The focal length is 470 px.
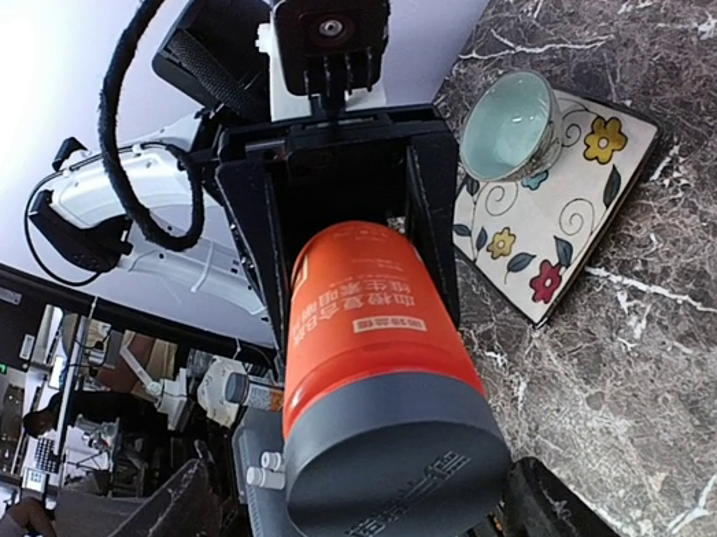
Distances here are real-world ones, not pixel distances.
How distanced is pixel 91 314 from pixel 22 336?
215mm

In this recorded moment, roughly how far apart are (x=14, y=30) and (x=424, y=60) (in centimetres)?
64.6

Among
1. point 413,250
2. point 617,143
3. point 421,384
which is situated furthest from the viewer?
point 617,143

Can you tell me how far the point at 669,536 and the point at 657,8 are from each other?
46.6 centimetres

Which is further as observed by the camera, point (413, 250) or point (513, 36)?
point (513, 36)

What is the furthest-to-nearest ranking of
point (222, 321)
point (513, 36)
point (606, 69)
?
point (222, 321) > point (513, 36) > point (606, 69)

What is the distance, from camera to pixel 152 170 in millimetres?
327

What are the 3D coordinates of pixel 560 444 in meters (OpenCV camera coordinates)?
(0.164, 0.146, 0.344)

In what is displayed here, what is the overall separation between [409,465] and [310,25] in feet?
0.41

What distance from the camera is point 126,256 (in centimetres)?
44.8

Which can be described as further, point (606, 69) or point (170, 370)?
point (170, 370)

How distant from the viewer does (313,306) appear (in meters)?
0.13

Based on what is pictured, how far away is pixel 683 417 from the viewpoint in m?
0.26

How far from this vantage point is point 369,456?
0.287 ft

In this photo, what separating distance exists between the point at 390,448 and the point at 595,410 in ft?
1.02

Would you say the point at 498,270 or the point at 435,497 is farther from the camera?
the point at 498,270

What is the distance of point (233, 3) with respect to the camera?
0.694ft

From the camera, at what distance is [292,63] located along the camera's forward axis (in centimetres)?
14.7

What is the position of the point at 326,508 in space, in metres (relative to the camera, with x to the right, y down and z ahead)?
(-0.007, 0.052, 0.093)

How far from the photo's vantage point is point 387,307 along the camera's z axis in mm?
118

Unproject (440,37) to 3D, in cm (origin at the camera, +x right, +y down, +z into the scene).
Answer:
(13.4, -37.2, 69.0)

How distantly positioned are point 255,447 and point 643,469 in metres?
0.72

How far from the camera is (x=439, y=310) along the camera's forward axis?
0.13 meters
